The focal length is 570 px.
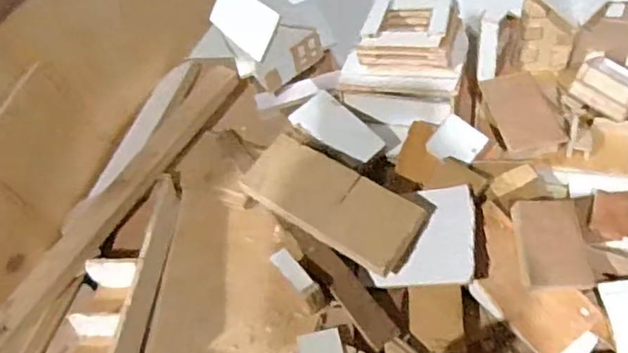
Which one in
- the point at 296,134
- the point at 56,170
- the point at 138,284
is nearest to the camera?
the point at 138,284

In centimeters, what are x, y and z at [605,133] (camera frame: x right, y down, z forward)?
(29.6, -4.4, 56.1)

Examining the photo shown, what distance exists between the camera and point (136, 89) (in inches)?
27.09

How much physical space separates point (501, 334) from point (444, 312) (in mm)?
51

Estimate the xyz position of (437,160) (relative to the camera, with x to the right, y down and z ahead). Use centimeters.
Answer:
(12.4, -1.6, 56.4)

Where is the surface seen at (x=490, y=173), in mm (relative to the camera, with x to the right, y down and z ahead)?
(169, -3, 537)

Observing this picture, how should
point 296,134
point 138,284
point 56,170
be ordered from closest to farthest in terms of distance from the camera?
point 138,284, point 56,170, point 296,134

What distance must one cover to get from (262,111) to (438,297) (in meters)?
0.31

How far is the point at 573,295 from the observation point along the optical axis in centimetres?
47.5

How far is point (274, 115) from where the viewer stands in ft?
2.30

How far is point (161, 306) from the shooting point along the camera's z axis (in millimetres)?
567

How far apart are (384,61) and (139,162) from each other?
0.27m

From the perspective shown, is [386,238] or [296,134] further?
[296,134]

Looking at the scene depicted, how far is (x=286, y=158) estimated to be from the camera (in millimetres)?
563

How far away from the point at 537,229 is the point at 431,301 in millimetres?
111

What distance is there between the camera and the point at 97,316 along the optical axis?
499 mm

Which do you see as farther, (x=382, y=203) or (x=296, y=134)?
(x=296, y=134)

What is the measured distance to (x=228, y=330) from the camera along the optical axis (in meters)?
0.54

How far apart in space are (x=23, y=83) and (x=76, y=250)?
169 mm

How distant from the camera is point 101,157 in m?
0.65

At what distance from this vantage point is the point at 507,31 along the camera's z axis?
0.60 m

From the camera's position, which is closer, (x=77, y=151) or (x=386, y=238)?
(x=386, y=238)

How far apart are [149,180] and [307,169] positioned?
162mm
